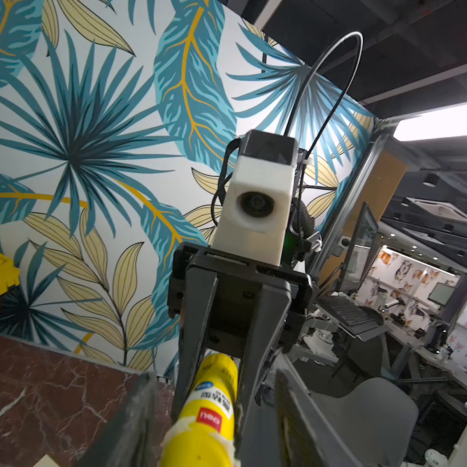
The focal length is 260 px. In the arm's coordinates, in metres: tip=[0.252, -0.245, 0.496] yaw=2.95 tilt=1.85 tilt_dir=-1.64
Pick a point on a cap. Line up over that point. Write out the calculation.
Cap: at (196, 444)
Going straight down, the gripper lands at: (192, 428)
Offset right in the picture ≈ 0.002 m
Offset up in the picture ≈ -0.005 m
Picture right, in the arm's axes = (cos(yaw), sin(yaw)) = (cos(2.95), sin(2.95)) = (-0.982, 0.190)
Picture up, in the arm's axes = (-sin(yaw), cos(yaw)) = (-0.190, -0.982)
Move = offset right × picture right + offset up × picture up = 0.002 × (-0.982, 0.190) + (-0.005) × (-0.190, -0.982) = (-0.001, 0.005) m
New position = tip + move = (0.252, -0.245) + (-0.001, 0.005) = (0.251, -0.240) m
Length of the move = √((-0.001)² + 0.005²) = 0.005 m
Already lined up (within 0.02 m)? 0.005 < 0.02, so yes
